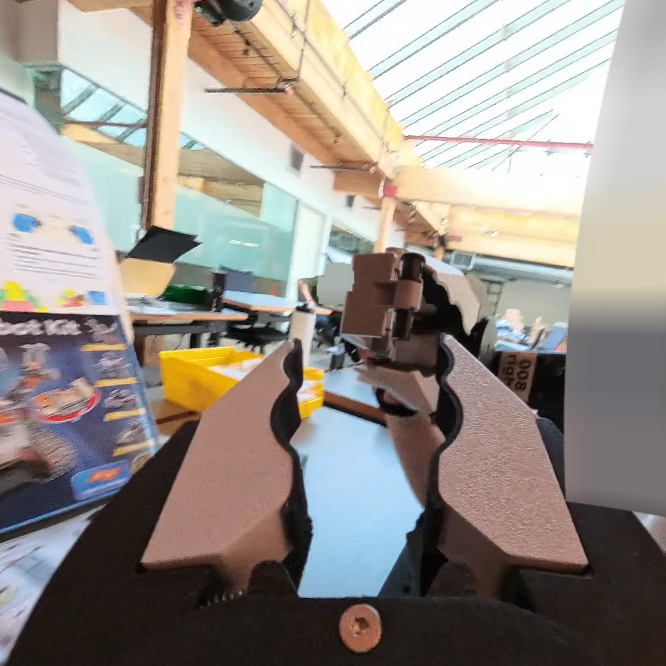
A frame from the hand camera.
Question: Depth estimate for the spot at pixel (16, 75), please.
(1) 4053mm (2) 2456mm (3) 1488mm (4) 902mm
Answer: 1

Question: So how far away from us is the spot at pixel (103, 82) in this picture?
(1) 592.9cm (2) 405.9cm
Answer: 2

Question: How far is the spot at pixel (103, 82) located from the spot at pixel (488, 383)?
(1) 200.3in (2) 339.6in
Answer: 1

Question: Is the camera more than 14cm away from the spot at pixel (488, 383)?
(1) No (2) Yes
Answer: 1

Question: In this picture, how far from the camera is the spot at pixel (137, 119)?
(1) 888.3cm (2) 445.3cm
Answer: 2

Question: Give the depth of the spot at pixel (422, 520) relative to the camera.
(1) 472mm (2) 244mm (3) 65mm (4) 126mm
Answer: 1

